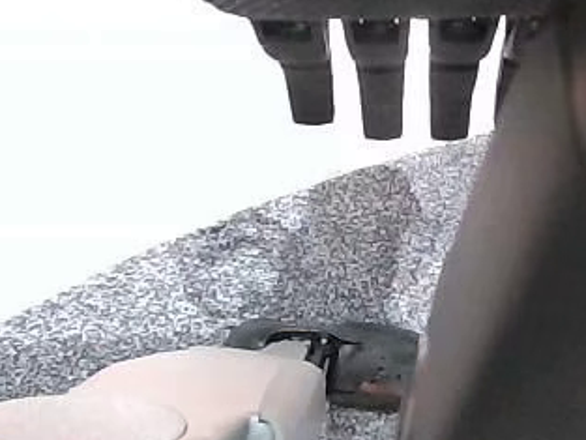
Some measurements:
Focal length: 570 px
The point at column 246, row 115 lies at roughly 53.9 centimetres from the camera.
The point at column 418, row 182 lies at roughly 51.6 centimetres from the camera.
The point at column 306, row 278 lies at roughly 50.7 centimetres from the camera.
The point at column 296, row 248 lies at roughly 51.2 centimetres from the camera.
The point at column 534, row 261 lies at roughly 4.9 centimetres from the camera.
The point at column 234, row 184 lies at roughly 52.7 centimetres from the camera.
